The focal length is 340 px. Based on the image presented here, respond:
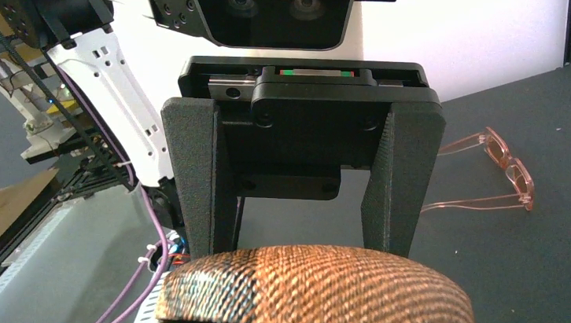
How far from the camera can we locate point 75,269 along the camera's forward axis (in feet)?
2.02

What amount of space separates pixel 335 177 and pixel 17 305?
0.68m

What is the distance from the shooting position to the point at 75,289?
0.57 meters

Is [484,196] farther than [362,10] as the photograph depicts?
No

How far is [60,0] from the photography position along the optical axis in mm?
347

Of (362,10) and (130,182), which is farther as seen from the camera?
(130,182)

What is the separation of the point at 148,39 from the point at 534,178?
2.291 ft

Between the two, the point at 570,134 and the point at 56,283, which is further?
the point at 56,283

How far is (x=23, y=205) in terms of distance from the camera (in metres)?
2.15

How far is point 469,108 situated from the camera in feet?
2.05

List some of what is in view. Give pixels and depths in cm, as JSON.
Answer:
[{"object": "sunglasses", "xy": [510, 170], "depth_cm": 43.3}]

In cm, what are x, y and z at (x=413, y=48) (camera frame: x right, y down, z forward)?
(25.6, -22.6, 66.4)

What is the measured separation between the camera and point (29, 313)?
55.7 centimetres

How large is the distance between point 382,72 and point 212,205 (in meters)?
0.08

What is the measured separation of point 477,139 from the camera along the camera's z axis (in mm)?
540

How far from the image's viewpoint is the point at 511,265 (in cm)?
35.4

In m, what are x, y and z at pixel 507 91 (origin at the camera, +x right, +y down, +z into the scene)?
(0.426, -0.134, 0.630)

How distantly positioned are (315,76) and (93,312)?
54.2 cm
